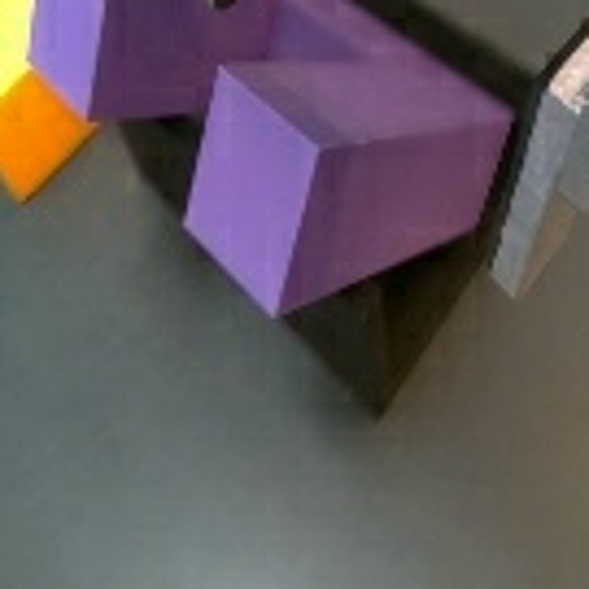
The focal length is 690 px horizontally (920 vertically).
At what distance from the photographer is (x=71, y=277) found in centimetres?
25.0

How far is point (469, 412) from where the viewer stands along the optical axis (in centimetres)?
20.5

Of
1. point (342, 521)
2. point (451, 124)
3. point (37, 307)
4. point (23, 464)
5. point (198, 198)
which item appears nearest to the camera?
point (198, 198)

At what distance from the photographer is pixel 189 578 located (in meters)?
0.201

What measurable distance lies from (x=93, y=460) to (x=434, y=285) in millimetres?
115

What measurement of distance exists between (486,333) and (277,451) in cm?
7.1

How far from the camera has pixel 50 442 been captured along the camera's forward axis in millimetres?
225

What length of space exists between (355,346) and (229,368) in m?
0.054

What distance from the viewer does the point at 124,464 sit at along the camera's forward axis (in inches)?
8.57

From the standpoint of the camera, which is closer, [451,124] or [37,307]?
[451,124]

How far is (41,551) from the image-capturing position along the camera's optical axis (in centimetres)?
21.2

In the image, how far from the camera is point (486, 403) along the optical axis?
20.5cm

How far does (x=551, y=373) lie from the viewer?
0.673 ft

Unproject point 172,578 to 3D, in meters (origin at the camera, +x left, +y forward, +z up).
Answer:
(0.035, 0.202, -0.061)

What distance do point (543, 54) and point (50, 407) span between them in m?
0.201

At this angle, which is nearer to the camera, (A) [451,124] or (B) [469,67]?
(A) [451,124]

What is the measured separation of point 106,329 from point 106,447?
3.3cm

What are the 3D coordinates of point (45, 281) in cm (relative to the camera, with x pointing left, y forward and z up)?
(9.0, 25.1, 0.4)

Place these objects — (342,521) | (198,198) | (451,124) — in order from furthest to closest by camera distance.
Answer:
1. (342,521)
2. (451,124)
3. (198,198)

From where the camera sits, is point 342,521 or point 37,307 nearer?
point 342,521

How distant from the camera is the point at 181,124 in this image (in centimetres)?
20.4

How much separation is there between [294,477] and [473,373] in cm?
5.9

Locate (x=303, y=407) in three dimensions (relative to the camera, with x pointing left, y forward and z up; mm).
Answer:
(-3, 215, -26)
